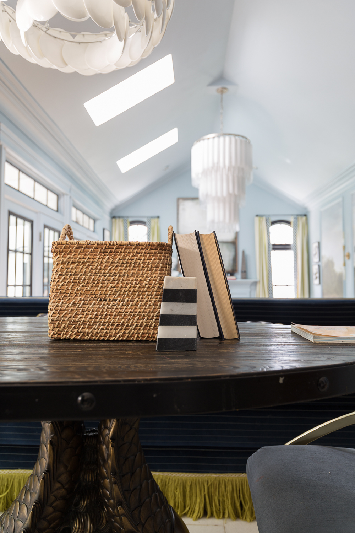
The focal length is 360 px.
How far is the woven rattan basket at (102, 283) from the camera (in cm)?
71.7
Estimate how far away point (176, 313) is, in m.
0.631
